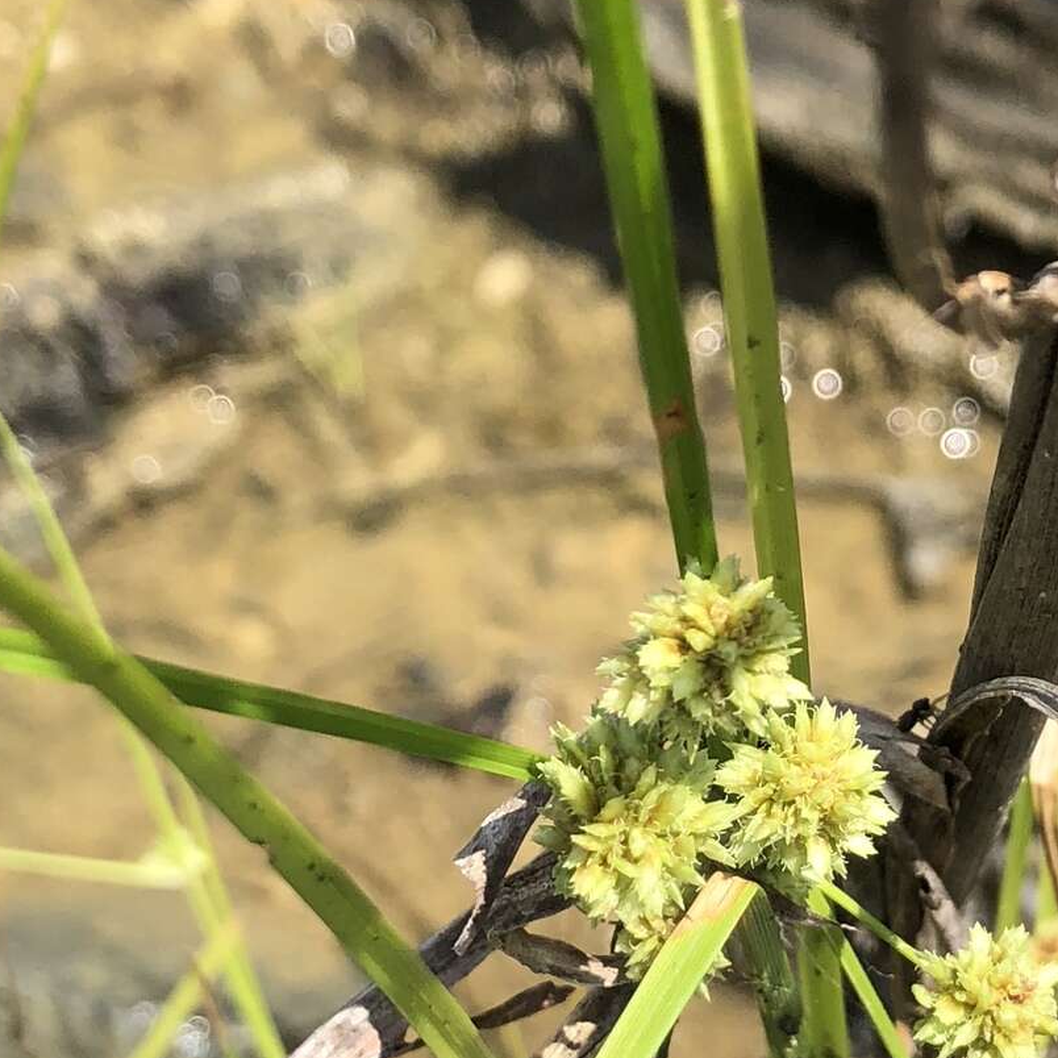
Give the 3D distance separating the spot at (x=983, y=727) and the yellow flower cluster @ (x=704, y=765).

approx. 2.9 centimeters

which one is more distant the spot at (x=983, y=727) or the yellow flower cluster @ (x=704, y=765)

the spot at (x=983, y=727)

